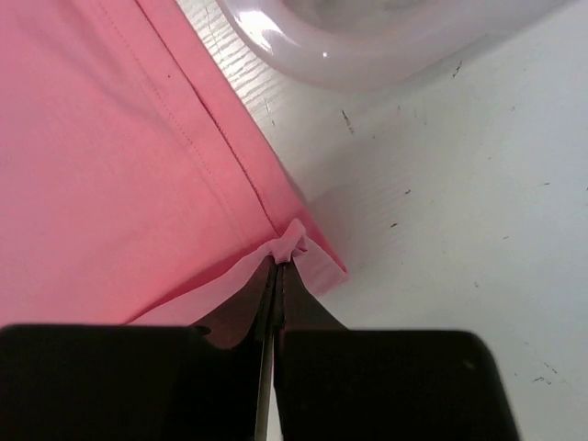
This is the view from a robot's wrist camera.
[request] Guess how far the spot at pixel (526, 277) is from the lens. In cm, please.
[reply] Close to 23.8 cm.
[request] Compute the depth of the spot at pixel (261, 47) in camera coordinates. In cm, please.
[reply] 9.5 cm from the camera.
[request] What distance separates the spot at pixel (62, 216) from the camera? In cm, please.
[reply] The spot at pixel (62, 216) sits about 21.6 cm away.
[request] From where the camera stands, is the spot at pixel (398, 53) or the spot at pixel (58, 85) closer?
[reply] Closer: the spot at pixel (398, 53)
[request] From this vantage point, how far off is the spot at pixel (114, 115)? In cm, please.
[reply] It's about 19.8 cm away.
